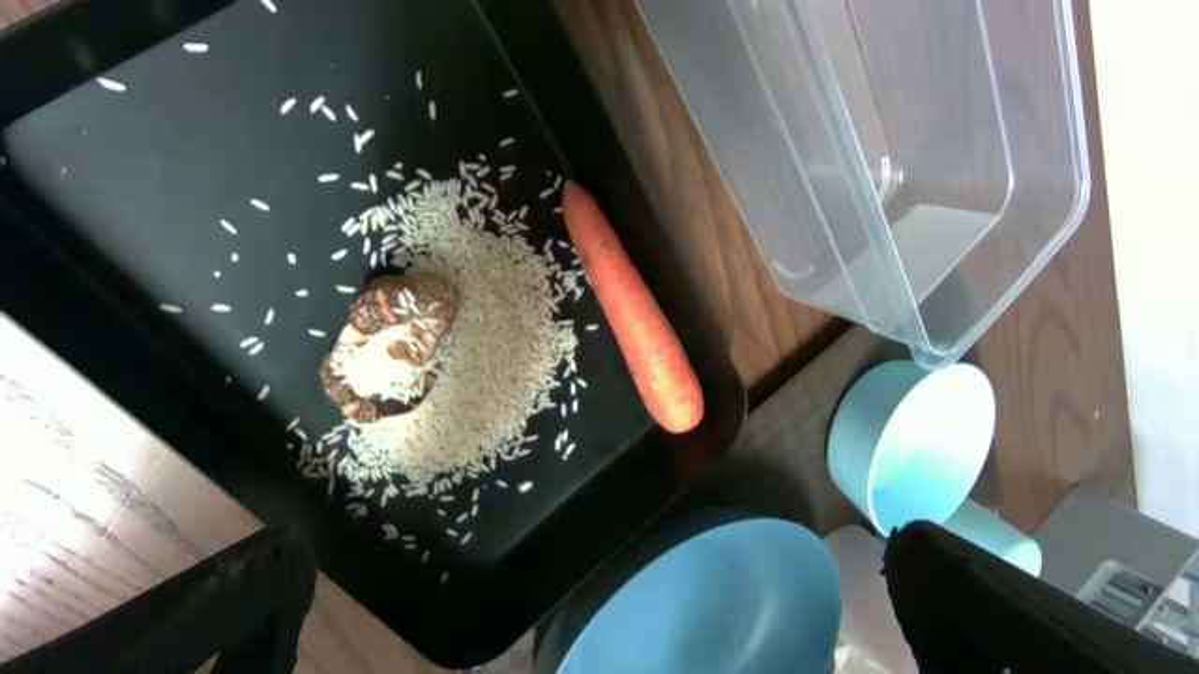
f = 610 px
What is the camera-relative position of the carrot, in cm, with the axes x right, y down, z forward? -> 1.5, -0.2, 28.4
